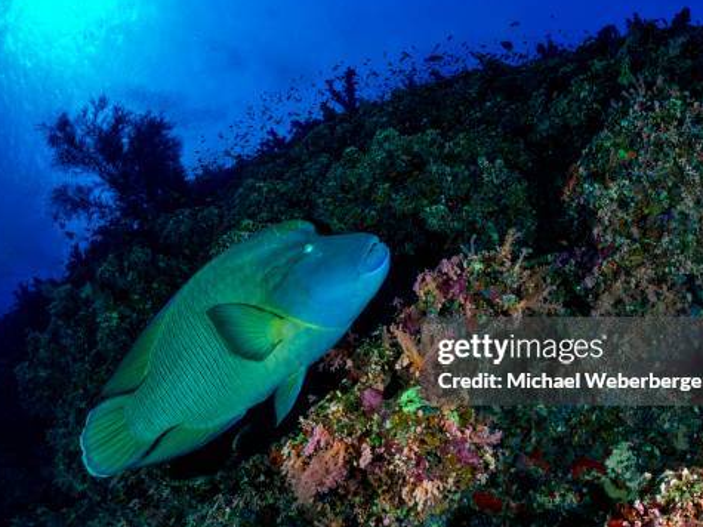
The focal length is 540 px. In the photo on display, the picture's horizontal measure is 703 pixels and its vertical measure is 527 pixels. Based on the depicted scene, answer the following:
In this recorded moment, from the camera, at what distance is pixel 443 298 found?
349 cm

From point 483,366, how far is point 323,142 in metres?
5.07

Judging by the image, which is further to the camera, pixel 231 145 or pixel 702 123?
pixel 231 145

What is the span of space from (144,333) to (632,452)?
260cm

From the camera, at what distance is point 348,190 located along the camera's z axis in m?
5.04

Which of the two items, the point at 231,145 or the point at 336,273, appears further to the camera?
the point at 231,145

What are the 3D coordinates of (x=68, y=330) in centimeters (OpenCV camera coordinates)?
(-358, 85, 678)

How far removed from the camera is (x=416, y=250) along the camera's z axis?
455cm

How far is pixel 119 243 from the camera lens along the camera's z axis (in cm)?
962

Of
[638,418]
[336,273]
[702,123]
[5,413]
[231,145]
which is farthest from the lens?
[231,145]

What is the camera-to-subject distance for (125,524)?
427 cm

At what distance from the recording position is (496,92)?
257 inches

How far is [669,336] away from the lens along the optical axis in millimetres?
3207

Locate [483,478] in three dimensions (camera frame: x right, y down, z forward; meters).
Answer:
(0.71, 1.16, 2.95)

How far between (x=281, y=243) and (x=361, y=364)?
199 cm

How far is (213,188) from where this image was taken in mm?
10944

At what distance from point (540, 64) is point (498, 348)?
16.1 ft

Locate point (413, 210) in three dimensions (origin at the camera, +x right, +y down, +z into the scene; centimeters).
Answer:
(53, -45, 462)

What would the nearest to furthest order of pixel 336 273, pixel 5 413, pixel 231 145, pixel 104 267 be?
pixel 336 273, pixel 104 267, pixel 5 413, pixel 231 145

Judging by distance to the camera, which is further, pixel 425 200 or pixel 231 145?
pixel 231 145

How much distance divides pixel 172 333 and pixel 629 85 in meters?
4.12

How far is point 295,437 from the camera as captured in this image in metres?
3.36

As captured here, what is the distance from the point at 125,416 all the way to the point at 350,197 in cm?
353
